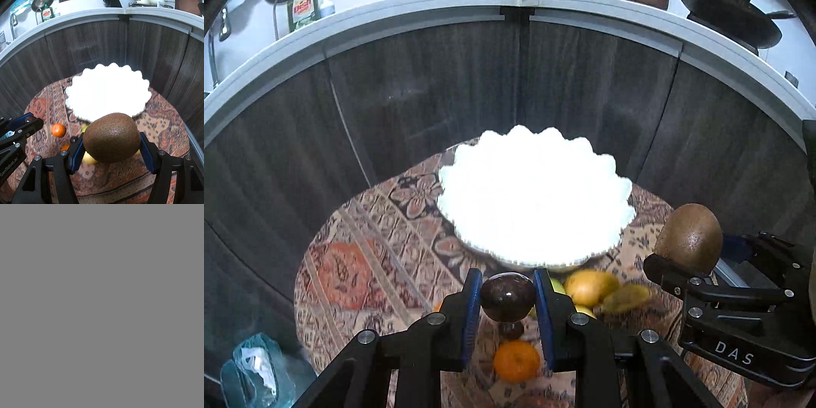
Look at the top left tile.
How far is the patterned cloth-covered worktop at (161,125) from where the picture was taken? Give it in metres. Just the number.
0.255
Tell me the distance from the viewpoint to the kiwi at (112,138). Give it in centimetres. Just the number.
8.1
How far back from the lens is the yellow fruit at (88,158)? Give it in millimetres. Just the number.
190
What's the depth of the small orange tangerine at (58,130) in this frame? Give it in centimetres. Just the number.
26.6
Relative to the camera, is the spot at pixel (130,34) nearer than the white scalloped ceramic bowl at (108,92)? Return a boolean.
false
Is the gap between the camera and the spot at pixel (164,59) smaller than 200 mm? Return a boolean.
false
